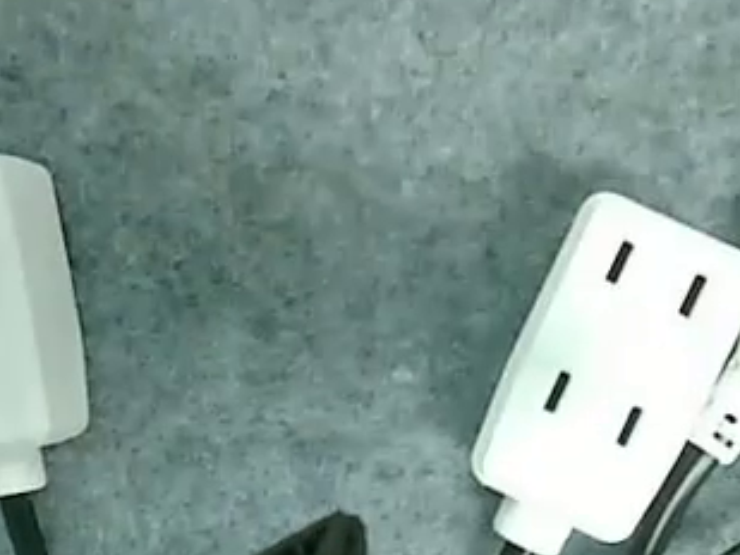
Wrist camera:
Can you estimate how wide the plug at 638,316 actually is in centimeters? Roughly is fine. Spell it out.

three centimetres

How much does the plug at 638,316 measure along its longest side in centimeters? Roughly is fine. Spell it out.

six centimetres

